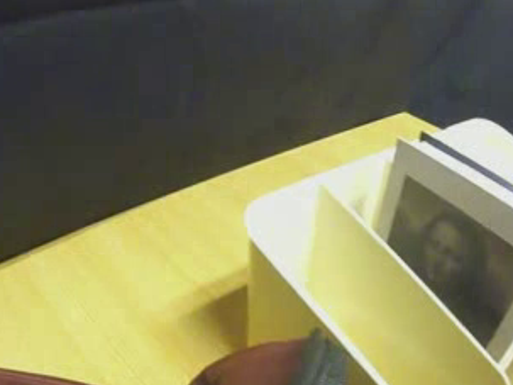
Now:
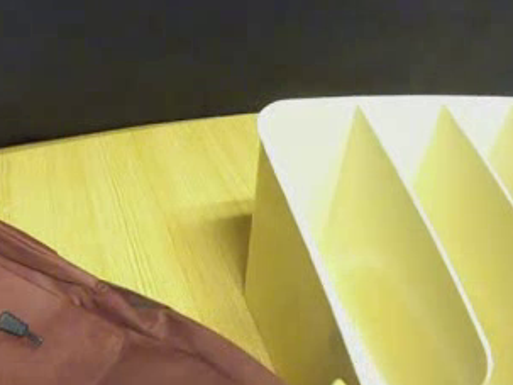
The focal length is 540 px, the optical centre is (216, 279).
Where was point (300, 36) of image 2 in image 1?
[214, 109]
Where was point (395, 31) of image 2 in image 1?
[296, 83]
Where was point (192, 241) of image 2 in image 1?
[179, 341]
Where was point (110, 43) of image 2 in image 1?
[39, 155]
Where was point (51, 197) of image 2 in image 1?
[19, 327]
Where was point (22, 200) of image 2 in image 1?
out of view
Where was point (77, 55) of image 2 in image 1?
[7, 175]
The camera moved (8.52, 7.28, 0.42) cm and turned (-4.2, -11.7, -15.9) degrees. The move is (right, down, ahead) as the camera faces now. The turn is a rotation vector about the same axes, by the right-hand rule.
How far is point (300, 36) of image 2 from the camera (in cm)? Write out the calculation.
In image 1: (214, 109)
Lens distortion: too large to triangulate
Depth ≈ 54.9 cm
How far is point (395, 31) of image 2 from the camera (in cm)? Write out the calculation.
In image 1: (296, 83)
Lens distortion: too large to triangulate
Depth ≈ 56.8 cm
